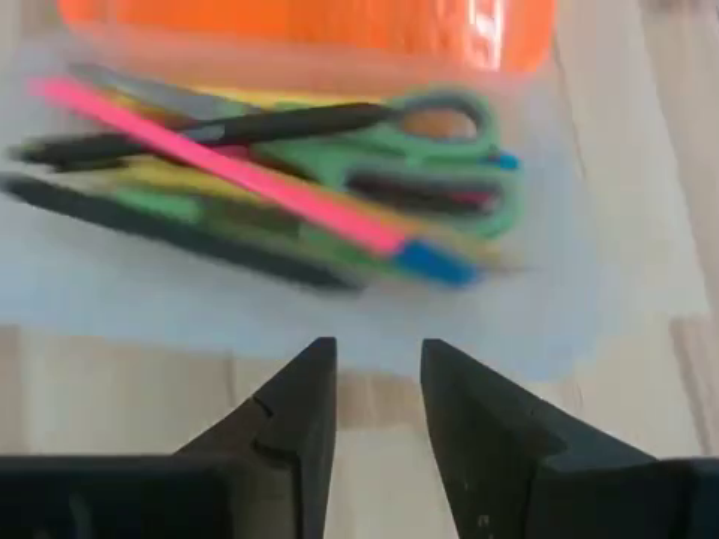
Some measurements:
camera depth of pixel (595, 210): 0.24 metres
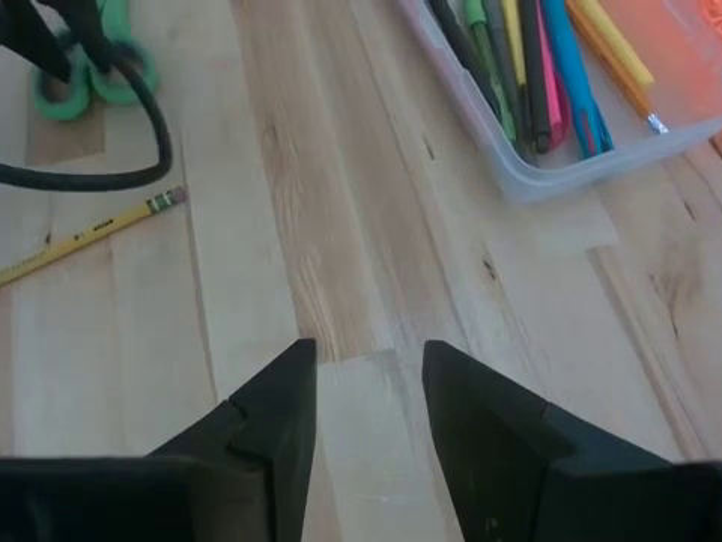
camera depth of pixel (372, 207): 0.27 metres
